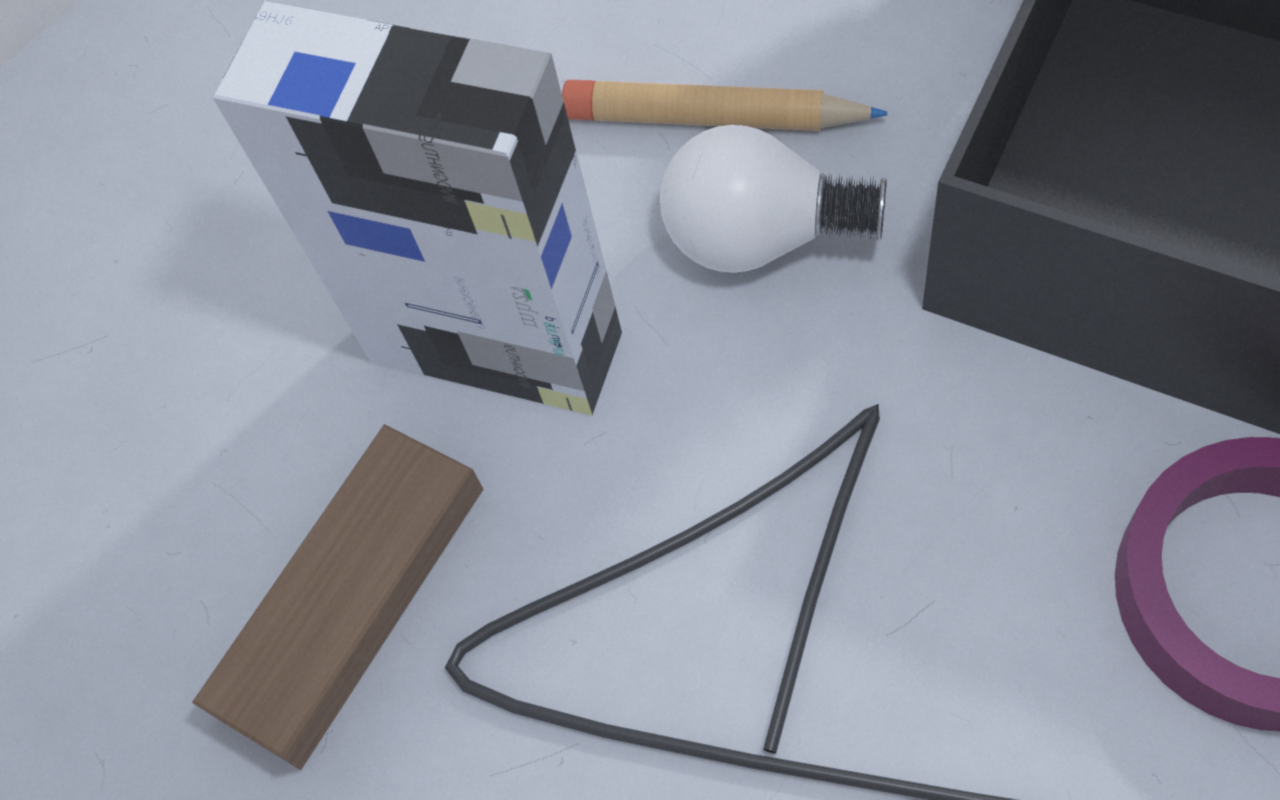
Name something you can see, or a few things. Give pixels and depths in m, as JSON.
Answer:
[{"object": "box", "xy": [432, 198], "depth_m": 0.451}]

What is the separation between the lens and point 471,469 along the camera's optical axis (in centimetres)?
54.2

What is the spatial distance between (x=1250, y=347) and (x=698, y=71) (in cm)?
26.6

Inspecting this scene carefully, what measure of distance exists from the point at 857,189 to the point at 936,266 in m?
0.05

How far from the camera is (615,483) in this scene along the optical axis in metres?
0.56

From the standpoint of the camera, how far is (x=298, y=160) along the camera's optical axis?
456mm

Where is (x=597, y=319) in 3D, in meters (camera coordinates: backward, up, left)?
(-0.545, 0.030, 0.016)

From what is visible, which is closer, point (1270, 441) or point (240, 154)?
point (1270, 441)

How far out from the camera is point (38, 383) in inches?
23.85

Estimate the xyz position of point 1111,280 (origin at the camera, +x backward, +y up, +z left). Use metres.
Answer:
(-0.499, 0.041, -0.163)

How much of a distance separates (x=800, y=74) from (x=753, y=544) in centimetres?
22.0

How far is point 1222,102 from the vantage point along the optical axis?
0.60 meters

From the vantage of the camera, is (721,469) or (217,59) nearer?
(721,469)

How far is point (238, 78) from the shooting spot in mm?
439

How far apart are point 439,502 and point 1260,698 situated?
0.29m

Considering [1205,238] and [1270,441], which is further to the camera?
[1205,238]

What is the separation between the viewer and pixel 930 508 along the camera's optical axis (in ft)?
1.76

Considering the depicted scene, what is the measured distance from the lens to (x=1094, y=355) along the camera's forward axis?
1.791 feet
